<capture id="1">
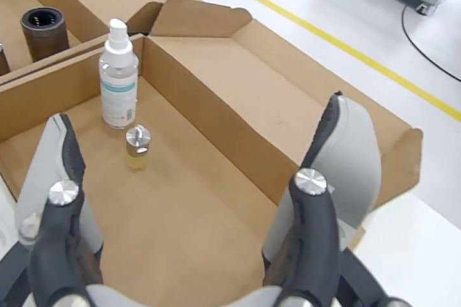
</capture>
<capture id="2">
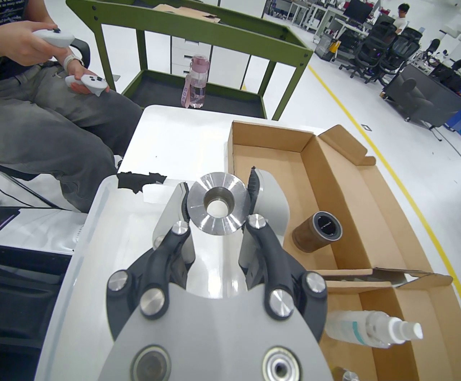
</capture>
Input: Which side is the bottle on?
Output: Right
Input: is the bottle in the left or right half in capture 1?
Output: Left
